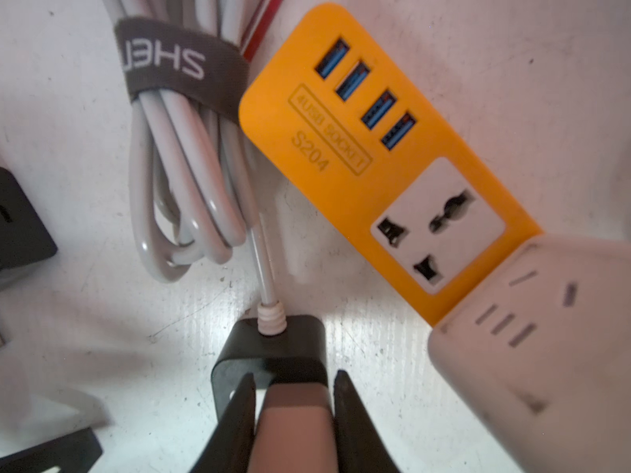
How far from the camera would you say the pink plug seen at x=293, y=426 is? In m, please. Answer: It's about 0.079 meters away.
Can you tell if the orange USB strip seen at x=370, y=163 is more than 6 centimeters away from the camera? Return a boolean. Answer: true
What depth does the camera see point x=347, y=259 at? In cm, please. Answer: Depth: 13.1 centimeters.
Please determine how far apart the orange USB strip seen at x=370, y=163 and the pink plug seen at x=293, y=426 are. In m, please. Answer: Roughly 0.082 meters.
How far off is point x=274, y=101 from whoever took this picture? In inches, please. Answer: The depth is 3.5 inches.
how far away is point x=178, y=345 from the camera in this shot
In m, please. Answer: Its depth is about 0.137 meters.
